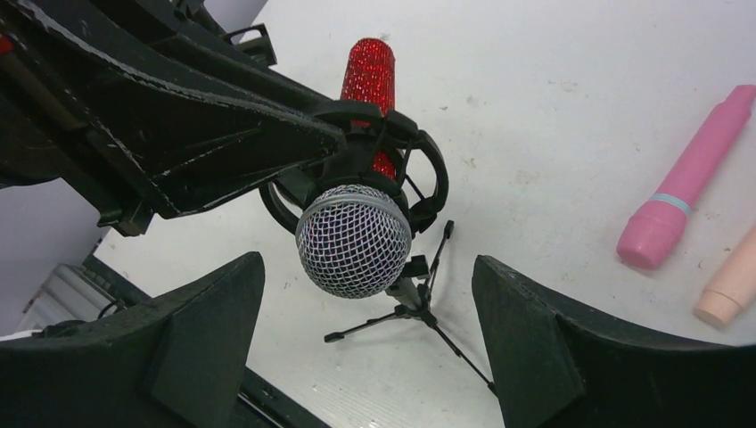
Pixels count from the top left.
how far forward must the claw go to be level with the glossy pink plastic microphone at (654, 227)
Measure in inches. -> 5.5 in
